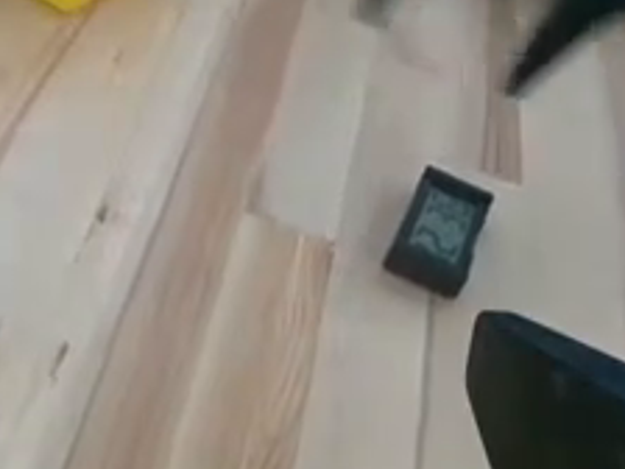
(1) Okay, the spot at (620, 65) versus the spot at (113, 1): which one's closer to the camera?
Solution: The spot at (113, 1)
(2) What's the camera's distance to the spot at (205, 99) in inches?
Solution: 18.2 inches
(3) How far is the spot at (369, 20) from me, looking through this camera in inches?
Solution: 21.6 inches
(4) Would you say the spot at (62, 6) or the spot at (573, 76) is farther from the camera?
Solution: The spot at (573, 76)
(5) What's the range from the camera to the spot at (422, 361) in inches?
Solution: 15.2 inches
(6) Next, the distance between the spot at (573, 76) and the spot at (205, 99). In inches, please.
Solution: 9.2 inches
